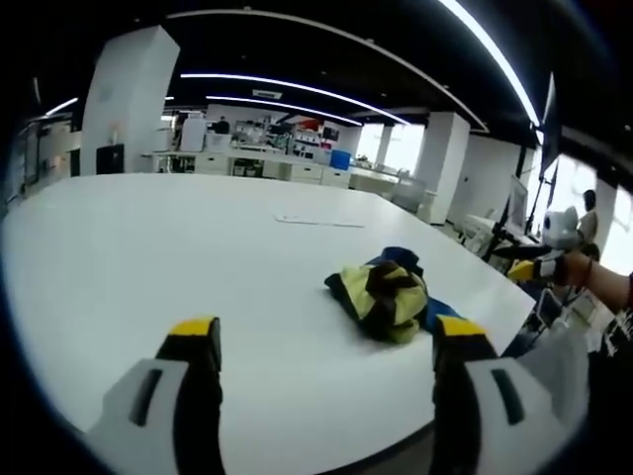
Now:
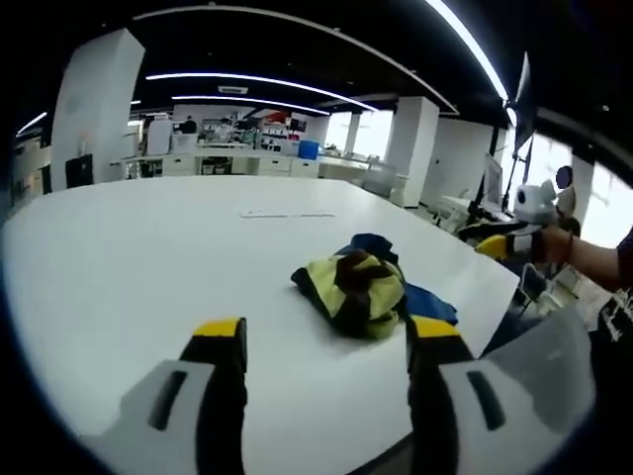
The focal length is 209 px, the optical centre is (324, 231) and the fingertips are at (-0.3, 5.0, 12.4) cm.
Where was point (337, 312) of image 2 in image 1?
[366, 315]
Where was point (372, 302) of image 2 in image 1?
[397, 309]
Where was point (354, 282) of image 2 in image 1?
[383, 289]
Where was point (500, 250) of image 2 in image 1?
[528, 275]
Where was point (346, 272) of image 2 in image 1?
[377, 280]
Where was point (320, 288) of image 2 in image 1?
[352, 293]
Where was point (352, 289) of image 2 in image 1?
[381, 295]
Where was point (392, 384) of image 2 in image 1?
[408, 384]
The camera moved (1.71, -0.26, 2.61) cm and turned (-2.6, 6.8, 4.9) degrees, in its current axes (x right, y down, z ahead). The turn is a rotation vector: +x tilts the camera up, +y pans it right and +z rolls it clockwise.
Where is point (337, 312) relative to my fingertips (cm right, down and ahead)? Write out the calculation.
Same point in image 1: (366, 315)
Lens distortion: too large to triangulate
Depth: about 25.6 cm
Right of the camera: about 1.8 cm
Down from the camera: about 10.4 cm
From the fingertips = (right, down, depth) - fingertips = (1.8, 10.4, 25.6) - (-0.3, 5.0, 12.4) = (2.1, 5.4, 13.2) cm
Between the fingers? no
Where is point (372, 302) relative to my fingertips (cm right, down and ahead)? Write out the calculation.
Same point in image 1: (397, 309)
Lens distortion: too large to triangulate
Depth: about 25.2 cm
Right of the camera: about 6.2 cm
Down from the camera: about 9.1 cm
From the fingertips = (right, down, depth) - fingertips = (6.2, 9.1, 25.2) - (-0.3, 5.0, 12.4) = (6.5, 4.1, 12.8) cm
Between the fingers? no
